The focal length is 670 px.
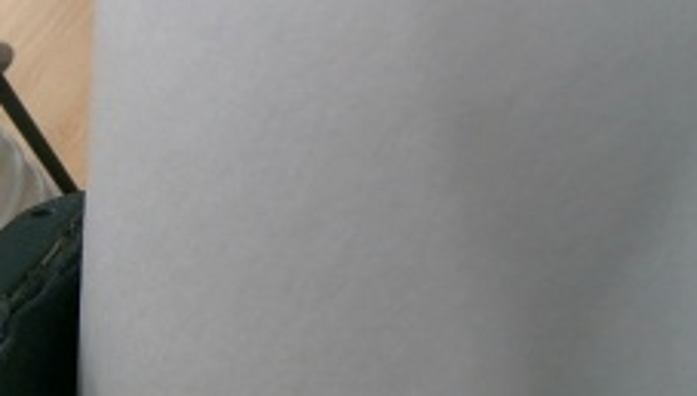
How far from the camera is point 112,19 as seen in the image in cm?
6.0

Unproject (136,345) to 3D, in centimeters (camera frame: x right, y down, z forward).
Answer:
(-2.0, 1.4, 6.3)

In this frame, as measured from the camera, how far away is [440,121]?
5.1 centimetres

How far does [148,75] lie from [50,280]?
32 mm

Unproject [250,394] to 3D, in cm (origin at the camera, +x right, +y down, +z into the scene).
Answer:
(-0.9, 1.7, 5.8)

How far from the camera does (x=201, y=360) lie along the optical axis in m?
0.059

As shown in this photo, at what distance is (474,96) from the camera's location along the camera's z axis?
50 millimetres

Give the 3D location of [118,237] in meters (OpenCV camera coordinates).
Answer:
(-0.022, 0.004, 0.062)

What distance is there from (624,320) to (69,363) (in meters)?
0.061

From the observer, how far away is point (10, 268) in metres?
0.074

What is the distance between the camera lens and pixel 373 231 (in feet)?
0.176

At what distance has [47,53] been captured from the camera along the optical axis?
0.425 m

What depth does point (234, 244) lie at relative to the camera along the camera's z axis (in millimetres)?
56

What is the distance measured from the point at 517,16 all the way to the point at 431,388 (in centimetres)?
3.0

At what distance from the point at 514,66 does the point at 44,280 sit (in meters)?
0.057

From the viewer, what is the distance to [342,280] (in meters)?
0.055

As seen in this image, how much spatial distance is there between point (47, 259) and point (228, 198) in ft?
0.113
